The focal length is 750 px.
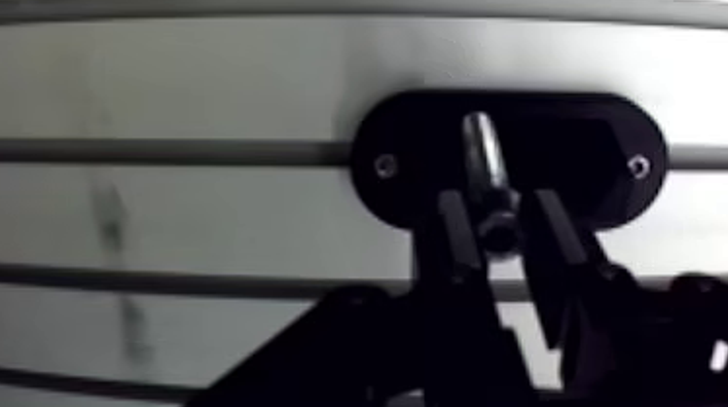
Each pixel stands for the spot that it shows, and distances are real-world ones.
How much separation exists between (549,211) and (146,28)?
14.2 cm

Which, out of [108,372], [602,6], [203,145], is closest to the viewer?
[602,6]

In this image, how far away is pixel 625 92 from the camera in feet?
0.77

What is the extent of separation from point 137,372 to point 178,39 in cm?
13.2

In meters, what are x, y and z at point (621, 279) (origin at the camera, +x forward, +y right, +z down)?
(0.136, 0.049, 0.015)

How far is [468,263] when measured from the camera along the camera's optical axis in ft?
0.47

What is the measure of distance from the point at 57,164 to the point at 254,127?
74 mm

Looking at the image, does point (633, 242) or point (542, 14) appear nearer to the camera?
point (542, 14)

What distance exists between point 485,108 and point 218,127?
0.09 metres

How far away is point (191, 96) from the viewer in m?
0.24

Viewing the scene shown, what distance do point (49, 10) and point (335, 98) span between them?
10.4cm

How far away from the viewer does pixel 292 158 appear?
0.820ft

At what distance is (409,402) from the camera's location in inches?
10.99

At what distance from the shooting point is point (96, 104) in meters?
0.24

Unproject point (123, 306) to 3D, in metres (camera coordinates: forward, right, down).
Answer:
(0.269, -0.090, 0.039)

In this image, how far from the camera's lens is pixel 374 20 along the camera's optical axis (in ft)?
0.75

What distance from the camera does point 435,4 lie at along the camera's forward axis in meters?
0.23

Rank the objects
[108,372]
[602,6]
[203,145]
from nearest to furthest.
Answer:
1. [602,6]
2. [203,145]
3. [108,372]

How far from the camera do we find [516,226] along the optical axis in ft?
0.57

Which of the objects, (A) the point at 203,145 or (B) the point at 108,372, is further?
(B) the point at 108,372

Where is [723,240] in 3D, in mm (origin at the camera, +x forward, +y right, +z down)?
(253, 132, 15)

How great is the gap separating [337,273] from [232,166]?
0.171 ft

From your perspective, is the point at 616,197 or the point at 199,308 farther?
the point at 199,308
